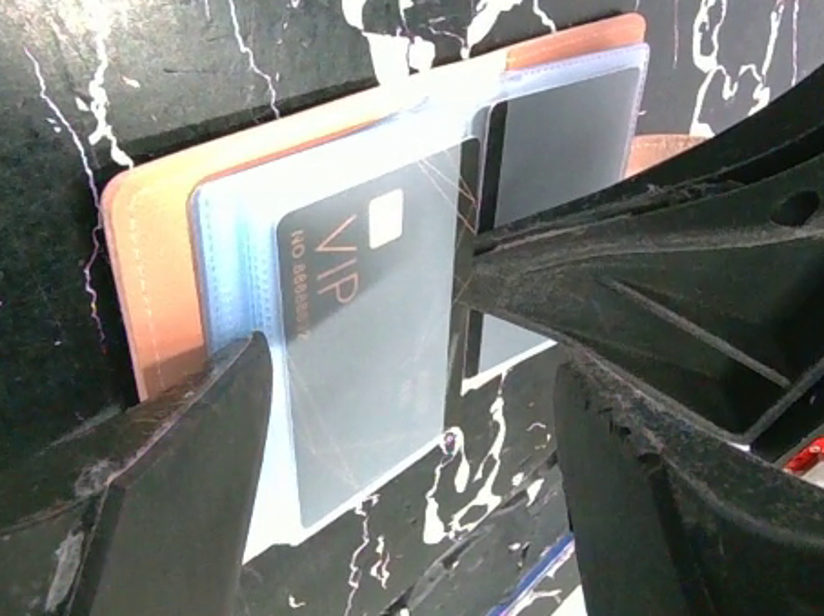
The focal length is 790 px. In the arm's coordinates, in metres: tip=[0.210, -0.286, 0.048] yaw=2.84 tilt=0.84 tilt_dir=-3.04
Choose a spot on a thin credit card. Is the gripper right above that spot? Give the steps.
Thin credit card: pixel (371, 275)
Where the gripper would land: (333, 311)
Error right in the picture ~ 0.010 m
Error up in the picture ~ 0.004 m
Picture right, in the arm's axes = (cos(yaw), sin(yaw)) = (cos(2.84), sin(2.84)) = (-0.955, 0.297)
Picture up, in the arm's axes = (-sin(yaw), cos(yaw)) = (-0.297, -0.955)
Move = error right * picture right + error up * picture up = 0.010 * (-0.955, 0.297) + 0.004 * (-0.297, -0.955) = (-0.011, -0.001) m
Target = tip + move = (0.210, -0.286) + (-0.011, -0.001) = (0.199, -0.287) m
Distance to move = sqrt((-0.011)**2 + (-0.001)**2) = 0.011 m
Lined up (within 0.02 m)? 0.011 < 0.02, so yes
